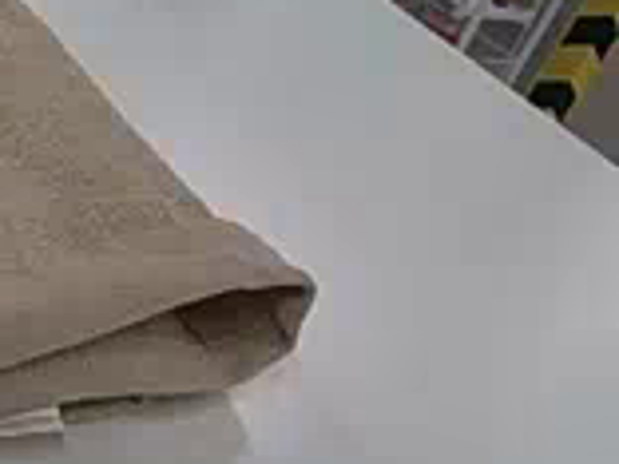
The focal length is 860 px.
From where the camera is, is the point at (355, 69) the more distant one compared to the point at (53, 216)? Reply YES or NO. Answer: YES
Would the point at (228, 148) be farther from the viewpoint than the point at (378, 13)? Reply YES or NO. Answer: NO
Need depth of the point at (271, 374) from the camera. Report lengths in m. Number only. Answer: 0.278
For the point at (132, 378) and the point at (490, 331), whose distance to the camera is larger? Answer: point at (490, 331)
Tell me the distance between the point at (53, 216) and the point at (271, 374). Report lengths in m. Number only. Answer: 0.088
